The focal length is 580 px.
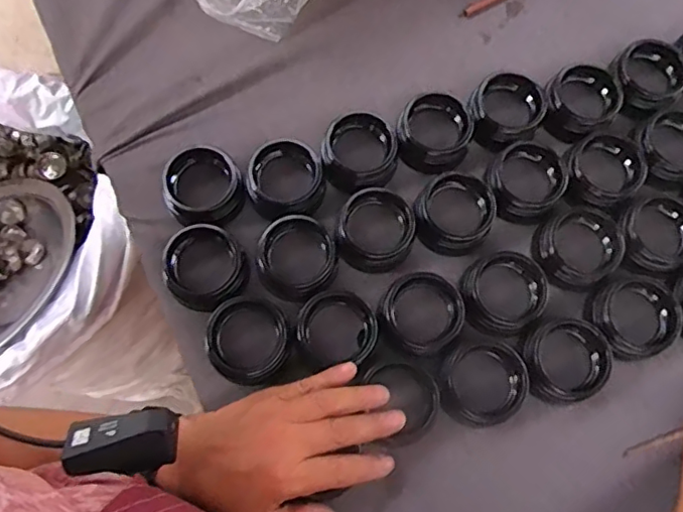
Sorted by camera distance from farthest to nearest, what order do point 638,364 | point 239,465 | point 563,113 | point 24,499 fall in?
point 563,113
point 638,364
point 239,465
point 24,499

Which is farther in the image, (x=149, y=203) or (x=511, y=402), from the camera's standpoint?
(x=149, y=203)

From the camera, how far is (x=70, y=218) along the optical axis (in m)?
0.976

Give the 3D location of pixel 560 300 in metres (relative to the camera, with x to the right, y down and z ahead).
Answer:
(0.188, 0.038, 0.494)

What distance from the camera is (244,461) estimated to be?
0.384m

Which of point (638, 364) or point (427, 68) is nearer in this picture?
point (638, 364)

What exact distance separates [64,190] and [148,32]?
522 mm

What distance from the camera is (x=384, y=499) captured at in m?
0.430

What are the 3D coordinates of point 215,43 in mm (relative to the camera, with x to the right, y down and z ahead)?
(-113, -190, 517)

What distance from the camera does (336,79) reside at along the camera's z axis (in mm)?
533

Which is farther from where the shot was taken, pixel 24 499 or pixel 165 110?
pixel 165 110

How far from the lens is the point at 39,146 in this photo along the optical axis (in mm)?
908

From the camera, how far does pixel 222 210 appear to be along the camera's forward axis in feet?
1.606

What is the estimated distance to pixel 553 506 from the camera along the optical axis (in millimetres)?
435

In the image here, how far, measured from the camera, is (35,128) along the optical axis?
82.7 cm

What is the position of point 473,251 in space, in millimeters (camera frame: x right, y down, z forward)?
(115, -4, 500)

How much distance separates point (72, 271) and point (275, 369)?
1.596 ft

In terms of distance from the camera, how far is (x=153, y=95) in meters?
0.516

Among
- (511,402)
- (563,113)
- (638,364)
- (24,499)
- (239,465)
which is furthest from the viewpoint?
(563,113)

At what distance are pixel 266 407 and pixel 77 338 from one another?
1.700ft

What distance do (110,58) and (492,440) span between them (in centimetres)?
47.0

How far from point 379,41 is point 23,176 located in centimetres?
67.3

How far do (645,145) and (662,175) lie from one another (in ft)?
0.106
